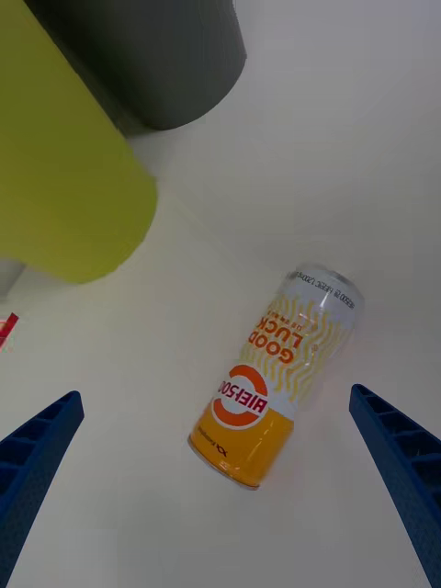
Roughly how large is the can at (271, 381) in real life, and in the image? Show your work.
True size ≈ 13.3 cm
Edges: (218, 471), (337, 273)
Size in the image = √((337 - 218)² + (471 - 273)²) = 231 px
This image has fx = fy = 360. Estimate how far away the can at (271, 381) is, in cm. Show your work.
Depth = focal length · true size / size in the image = 360 · 13.3 / 231 = 20.7 cm
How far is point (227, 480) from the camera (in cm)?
24.0
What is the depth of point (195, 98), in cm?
38.4
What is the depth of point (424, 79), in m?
0.29
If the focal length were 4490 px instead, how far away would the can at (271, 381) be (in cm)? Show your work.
Depth = focal length · true size / size in the image = 4490 · 13.3 / 231 = 258.5 cm
